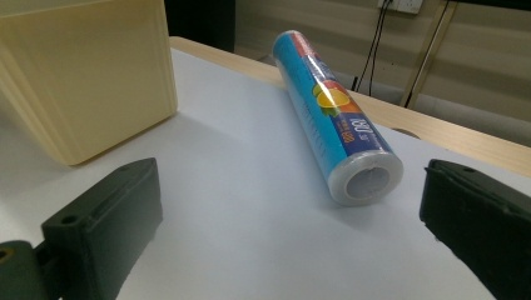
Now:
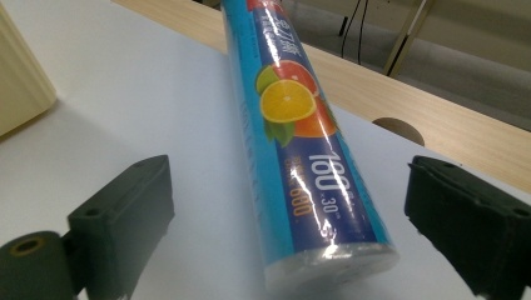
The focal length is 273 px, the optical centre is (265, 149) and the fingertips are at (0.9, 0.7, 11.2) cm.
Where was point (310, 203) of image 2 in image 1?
[353, 137]
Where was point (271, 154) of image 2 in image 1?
[327, 121]
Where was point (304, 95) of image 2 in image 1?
[343, 95]
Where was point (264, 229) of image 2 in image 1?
[327, 155]
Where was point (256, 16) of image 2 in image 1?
[305, 59]
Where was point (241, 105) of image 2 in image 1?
[302, 106]
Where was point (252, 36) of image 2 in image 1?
[305, 69]
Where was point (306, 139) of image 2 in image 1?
[347, 113]
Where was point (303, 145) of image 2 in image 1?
[346, 115]
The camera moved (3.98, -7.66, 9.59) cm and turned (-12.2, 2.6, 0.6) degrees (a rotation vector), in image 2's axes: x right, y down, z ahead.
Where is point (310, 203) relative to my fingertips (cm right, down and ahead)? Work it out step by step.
Match in image 1: (353, 137)
Lens distortion: small
With the camera's turn undone = (353, 137) rotated by (12.2, -2.6, -0.6) degrees = (342, 77)
Disparity in y = 77 - 203 = -126 px
Pixels from centre = 77 - 149 = -72 px
Depth = (focal length * move down - pixels from centre * move ahead) / disparity = (273 * (-7.66) - (-72) * 9.59) / (-126) = (-2091.18 - (-690.48)) / (-126) = -1400.7 / (-126) = 11.1 cm
Right of the camera = (x - centre x) * depth / focal length = (310 - 265) * 11.1 / 273 = 1.8 cm
Down from the camera = (y - centre y) * depth / focal length = (203 - 149) * 11.1 / 273 = 2.2 cm
Offset = (right, down, depth) - fingertips = (1.8, 2.2, 11.1) - (0.9, 0.7, 11.2) = (0.9, 1.5, -0.1) cm
Between the fingers? maybe
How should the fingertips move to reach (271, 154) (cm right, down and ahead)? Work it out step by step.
Match in image 1: (327, 121)
Lens distortion: small
With the camera's turn undone = (327, 121) rotated by (12.2, -2.6, -0.6) degrees = (316, 60)
Disparity in y = 60 - 154 = -94 px
Pixels from centre = 60 - 149 = -89 px
Depth = (focal length * move down - pixels from centre * move ahead) / disparity = (273 * (-7.66) - (-89) * 9.59) / (-94) = (-2091.18 - (-853.51)) / (-94) = -1237.67 / (-94) = 13.2 cm
Right of the camera = (x - centre x) * depth / focal length = (271 - 265) * 13.2 / 273 = 0.3 cm
Down from the camera = (y - centre y) * depth / focal length = (154 - 149) * 13.2 / 273 = 0.2 cm
Offset = (right, down, depth) - fingertips = (0.3, 0.2, 13.2) - (0.9, 0.7, 11.2) = (-0.6, -0.5, 2.0) cm
Between the fingers? no
